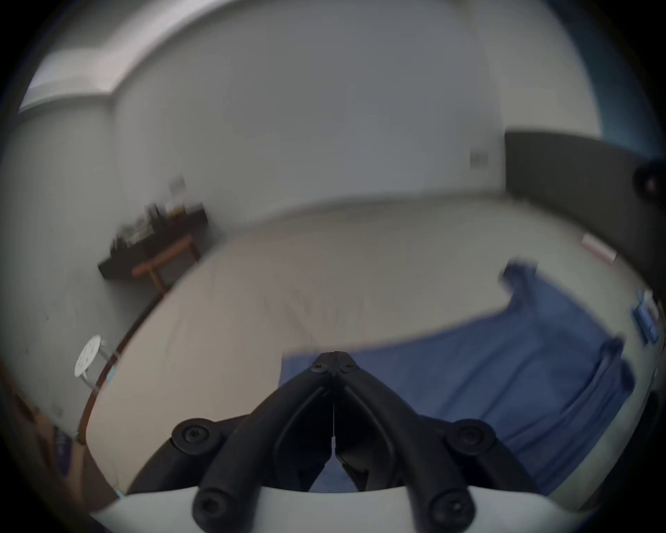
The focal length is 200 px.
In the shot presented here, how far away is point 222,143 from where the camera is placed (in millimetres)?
1020

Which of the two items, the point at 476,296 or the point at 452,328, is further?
the point at 476,296

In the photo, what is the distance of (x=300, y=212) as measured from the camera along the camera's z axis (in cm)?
126.5

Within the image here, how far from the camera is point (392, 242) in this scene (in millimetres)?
681

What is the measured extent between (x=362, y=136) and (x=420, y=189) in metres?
0.51

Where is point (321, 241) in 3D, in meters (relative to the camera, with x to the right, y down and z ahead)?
(-0.046, -0.103, 0.803)

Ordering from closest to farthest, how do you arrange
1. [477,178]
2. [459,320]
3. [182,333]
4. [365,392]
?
1. [365,392]
2. [459,320]
3. [182,333]
4. [477,178]

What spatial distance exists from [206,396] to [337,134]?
4.272ft

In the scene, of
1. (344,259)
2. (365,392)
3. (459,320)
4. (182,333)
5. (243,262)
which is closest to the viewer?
(365,392)

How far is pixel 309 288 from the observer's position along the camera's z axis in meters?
0.52

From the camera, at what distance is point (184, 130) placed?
36.84 inches

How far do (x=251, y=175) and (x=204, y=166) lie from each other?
39.2 cm

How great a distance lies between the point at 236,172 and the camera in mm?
1127

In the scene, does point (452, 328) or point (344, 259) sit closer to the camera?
point (452, 328)

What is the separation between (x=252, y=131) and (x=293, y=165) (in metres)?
0.36

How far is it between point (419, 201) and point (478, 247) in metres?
0.68

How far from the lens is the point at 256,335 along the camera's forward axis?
394 mm

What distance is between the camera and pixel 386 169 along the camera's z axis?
3.643 feet

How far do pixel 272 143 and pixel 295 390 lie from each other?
1317mm

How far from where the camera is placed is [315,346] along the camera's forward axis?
1.143 ft

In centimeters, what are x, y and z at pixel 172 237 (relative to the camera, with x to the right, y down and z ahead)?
(-97.4, -17.8, 93.6)

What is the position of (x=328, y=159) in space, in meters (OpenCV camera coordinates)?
(-0.029, -0.648, 1.095)

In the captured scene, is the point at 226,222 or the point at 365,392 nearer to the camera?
the point at 365,392
